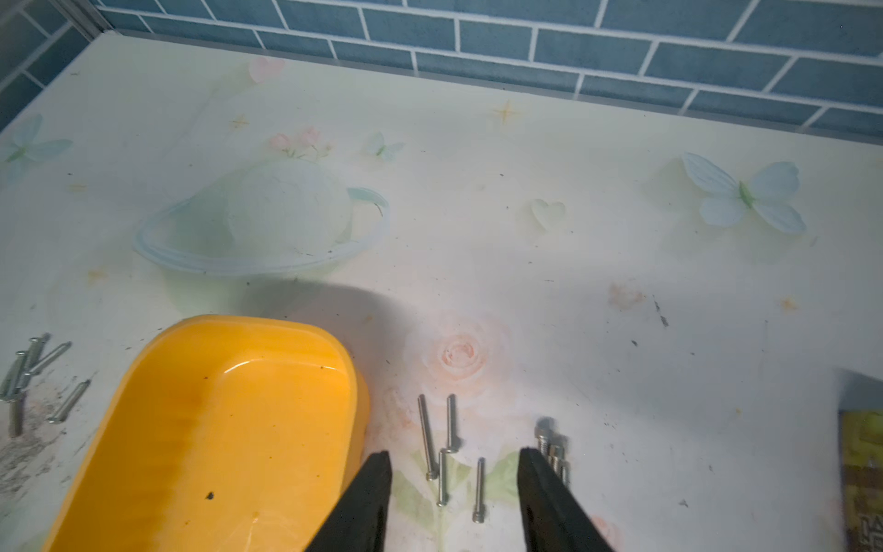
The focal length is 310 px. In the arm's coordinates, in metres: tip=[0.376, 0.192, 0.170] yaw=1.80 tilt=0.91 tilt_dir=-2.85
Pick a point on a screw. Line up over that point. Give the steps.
Screw: at (479, 468)
Spot straight below the gripper: (463, 451)
Error right in the picture ≈ 0.012 m
Error up in the picture ≈ -0.011 m
Picture right, in the arm's axes = (cos(yaw), sin(yaw)) = (cos(1.80), sin(1.80)) = (-0.227, 0.974)
Picture up, in the arm's axes = (-sin(yaw), cos(yaw)) = (-0.974, -0.227)
Move = error right * picture right + error up * picture up = 0.012 * (-0.227, 0.974) + (-0.011) * (-0.974, -0.227) = (0.008, 0.014) m
New position = tip + move = (0.376, 0.192) + (0.008, 0.014) = (0.384, 0.206) m
Length of the move = sqrt(0.008^2 + 0.014^2) = 0.016 m
Lined up before moving (within 0.02 m)? 0.016 < 0.02, so yes
